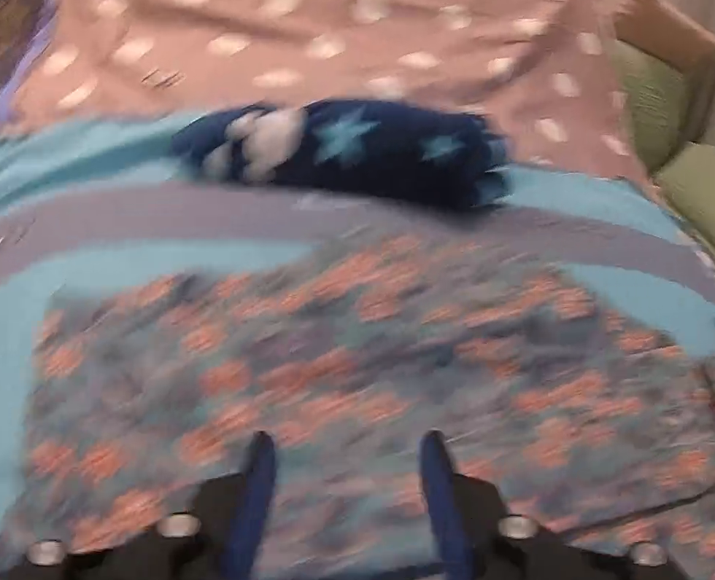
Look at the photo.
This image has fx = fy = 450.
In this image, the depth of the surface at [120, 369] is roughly 197 mm.
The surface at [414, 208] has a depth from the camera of 404 mm.
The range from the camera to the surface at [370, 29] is 891 mm.
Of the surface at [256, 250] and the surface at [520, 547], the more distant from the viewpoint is the surface at [256, 250].
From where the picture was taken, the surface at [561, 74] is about 964 mm away.
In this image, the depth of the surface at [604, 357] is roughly 269 mm.
